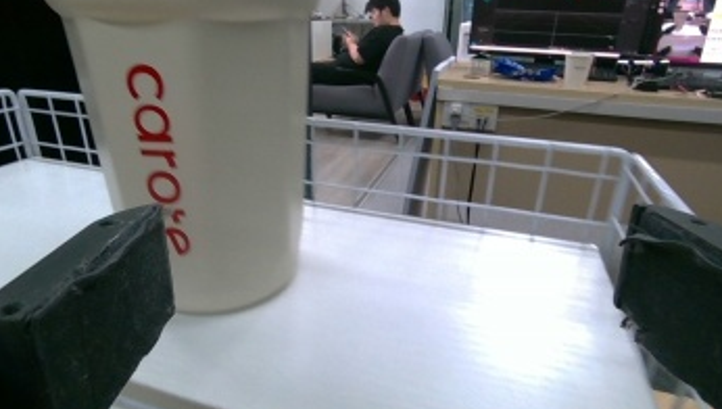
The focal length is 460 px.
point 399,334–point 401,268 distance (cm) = 4.5
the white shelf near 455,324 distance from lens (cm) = 17.2
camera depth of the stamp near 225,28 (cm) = not in frame
